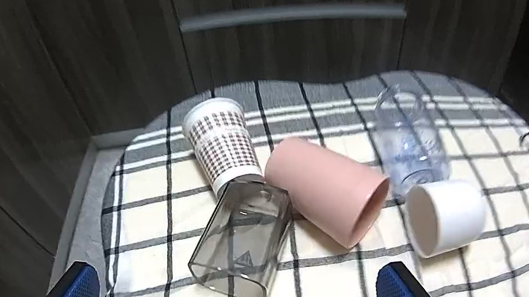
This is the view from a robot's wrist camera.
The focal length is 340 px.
Quick check: is the pink cup at <340, 194> narrow enough for fingers that open to 4 cm?
Nope.
On the image's horizontal axis, does the pink cup at <340, 194> fall left or right of the white cup at <446, 212>?
Left.
with the pink cup at <340, 194> as reference, is the houndstooth paper cup at <215, 130> up or down in the image
Up.
